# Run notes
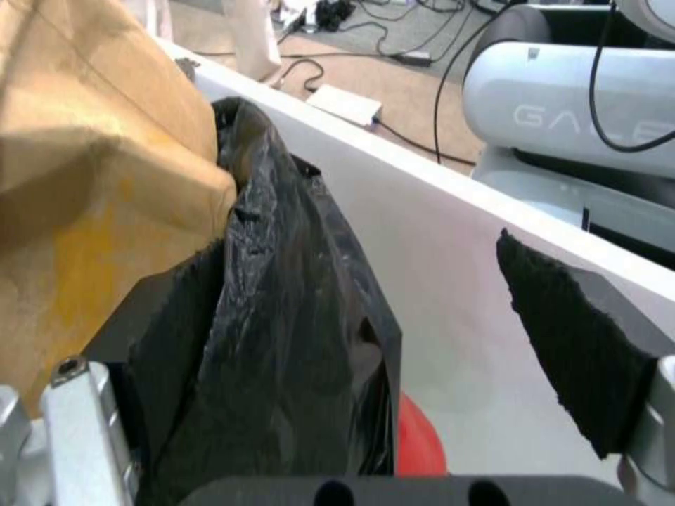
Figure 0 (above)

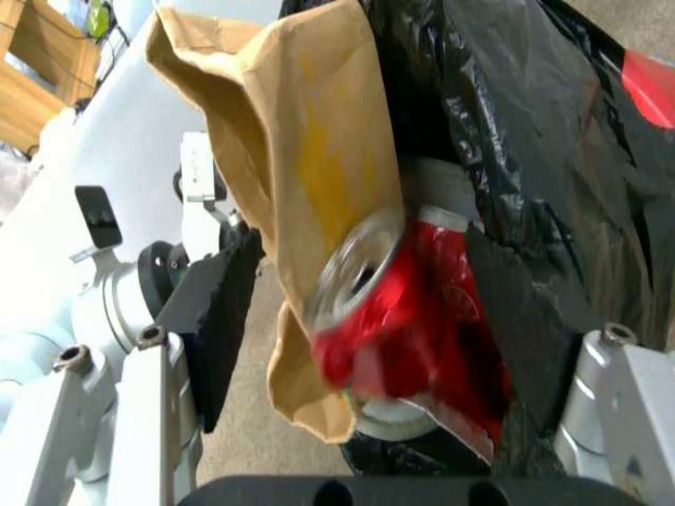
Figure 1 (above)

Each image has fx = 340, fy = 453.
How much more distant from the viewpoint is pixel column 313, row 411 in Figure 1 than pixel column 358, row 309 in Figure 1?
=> 7.1cm
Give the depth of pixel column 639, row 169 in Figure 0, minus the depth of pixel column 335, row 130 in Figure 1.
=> 42.7cm
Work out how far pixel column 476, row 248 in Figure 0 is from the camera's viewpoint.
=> 35.7cm
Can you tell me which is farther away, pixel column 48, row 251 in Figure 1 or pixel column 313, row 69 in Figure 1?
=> pixel column 48, row 251 in Figure 1
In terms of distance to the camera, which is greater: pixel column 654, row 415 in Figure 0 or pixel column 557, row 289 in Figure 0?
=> pixel column 557, row 289 in Figure 0
